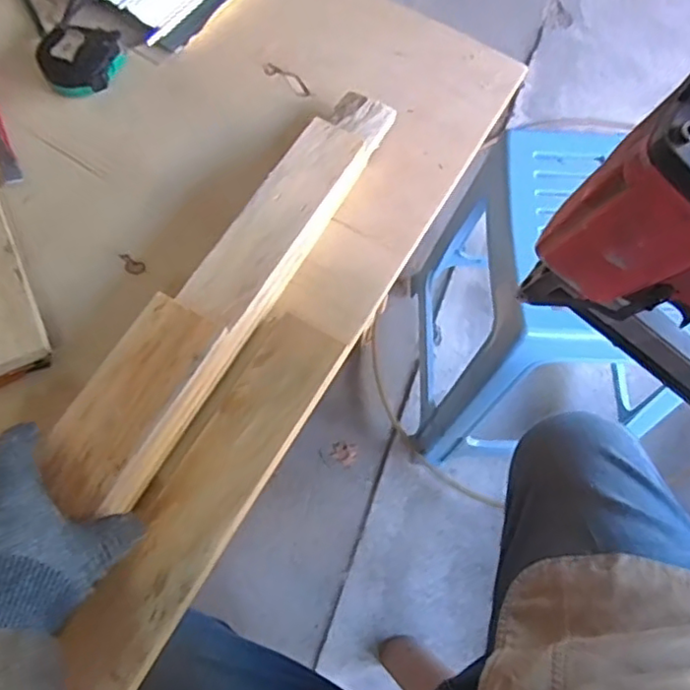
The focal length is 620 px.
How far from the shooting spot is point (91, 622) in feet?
1.365

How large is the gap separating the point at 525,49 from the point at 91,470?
1443 mm

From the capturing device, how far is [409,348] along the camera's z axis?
118.4cm

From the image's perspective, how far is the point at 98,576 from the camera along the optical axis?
1.173ft

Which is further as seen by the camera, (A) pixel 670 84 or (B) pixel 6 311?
(A) pixel 670 84

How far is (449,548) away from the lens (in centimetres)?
103.7

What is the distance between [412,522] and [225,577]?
13.06 inches

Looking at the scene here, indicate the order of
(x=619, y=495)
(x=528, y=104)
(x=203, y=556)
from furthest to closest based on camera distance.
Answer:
(x=528, y=104), (x=619, y=495), (x=203, y=556)

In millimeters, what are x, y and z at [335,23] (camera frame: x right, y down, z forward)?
(-11, -333, 674)

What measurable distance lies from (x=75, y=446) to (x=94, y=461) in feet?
0.058

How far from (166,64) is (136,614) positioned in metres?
0.512

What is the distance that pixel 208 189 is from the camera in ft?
1.955

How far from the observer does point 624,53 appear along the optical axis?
4.868ft

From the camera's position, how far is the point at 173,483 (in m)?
0.469

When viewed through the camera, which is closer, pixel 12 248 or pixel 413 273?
pixel 12 248

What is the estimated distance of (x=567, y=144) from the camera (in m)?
0.817

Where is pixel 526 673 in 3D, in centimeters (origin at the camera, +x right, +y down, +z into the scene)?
(12.5, 22.8, 41.6)

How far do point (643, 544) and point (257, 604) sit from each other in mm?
653

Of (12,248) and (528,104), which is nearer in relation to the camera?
(12,248)

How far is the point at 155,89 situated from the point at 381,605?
2.670 feet

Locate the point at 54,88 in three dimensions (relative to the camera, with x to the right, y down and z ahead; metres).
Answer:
(-0.279, -0.245, 0.611)

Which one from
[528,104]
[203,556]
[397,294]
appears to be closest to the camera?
[203,556]

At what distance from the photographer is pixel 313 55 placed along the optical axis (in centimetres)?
65.8
